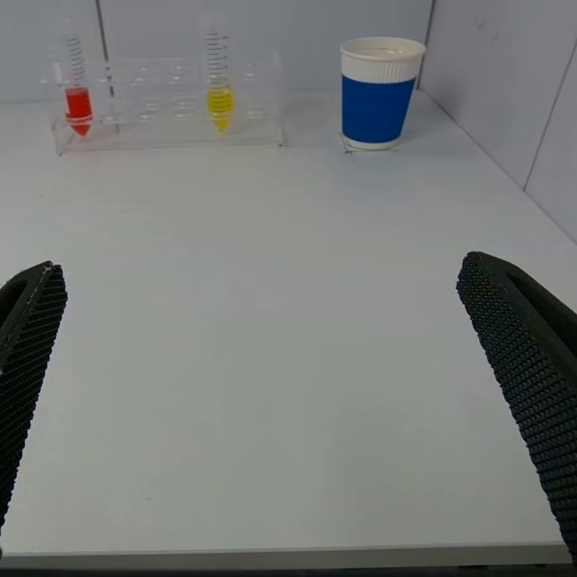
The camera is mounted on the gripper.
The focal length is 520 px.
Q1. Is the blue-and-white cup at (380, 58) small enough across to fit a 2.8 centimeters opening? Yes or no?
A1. No

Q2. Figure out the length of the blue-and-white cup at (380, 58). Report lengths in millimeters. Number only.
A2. 111

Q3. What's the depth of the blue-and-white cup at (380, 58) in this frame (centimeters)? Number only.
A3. 45.8

